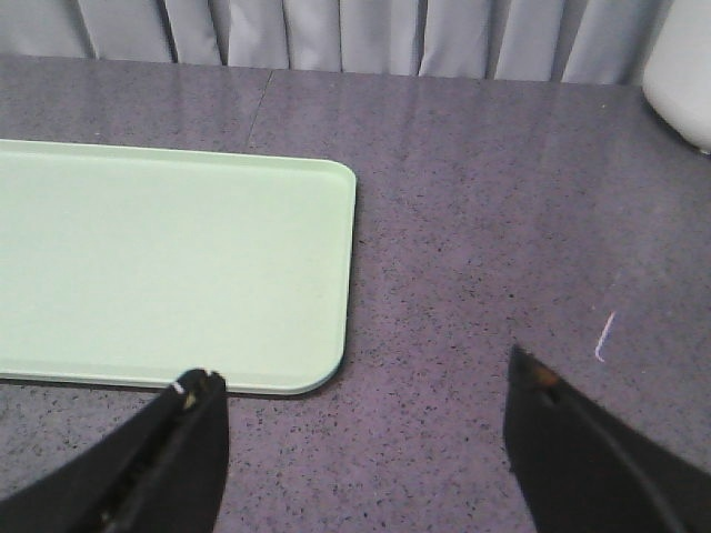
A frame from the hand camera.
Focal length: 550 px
Q1. How far does the surface at (619, 110) sit from the surface at (224, 267)?
A1. Approx. 20.1 inches.

Q2. How far does the surface at (400, 315) sit from the surface at (557, 237)?
A2. Approx. 6.7 inches.

Q3. How far does the surface at (514, 433) sit from the surface at (598, 67)?
A3. Approx. 27.8 inches.

Q4. In this picture, how far from the camera is the surface at (400, 315)?
A4. Approx. 15.3 inches.

Q5. Range to the surface at (456, 311)?
A5. Approx. 15.6 inches.

Q6. depth from camera for the surface at (557, 237)
A6. Approx. 18.3 inches.

Q7. In this picture, how far from the camera is the surface at (224, 267)?
A7. Approx. 16.4 inches.

